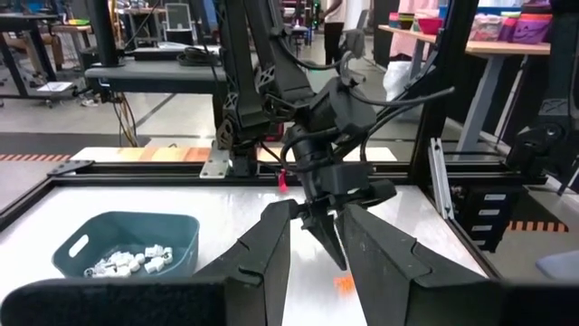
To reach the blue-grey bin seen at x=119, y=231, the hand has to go left.
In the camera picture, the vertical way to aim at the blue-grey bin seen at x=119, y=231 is down.
